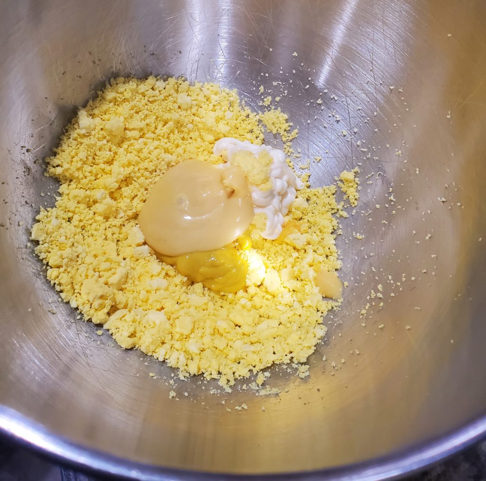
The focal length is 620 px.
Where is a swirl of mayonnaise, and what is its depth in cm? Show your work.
Position in the image: (278, 179)
Edge pixels: (230, 137), (283, 224)
Size in pixels = √((283 − 230)² + (224 − 137)²) = 102 px
Real size ≈ 4.2 cm
Distance = focal length × real size ÷ size in pixels = 620 × 4.2 ÷ 102 = 25.5 cm
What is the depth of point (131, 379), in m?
0.227
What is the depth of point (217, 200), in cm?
24.8
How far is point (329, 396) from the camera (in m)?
0.224
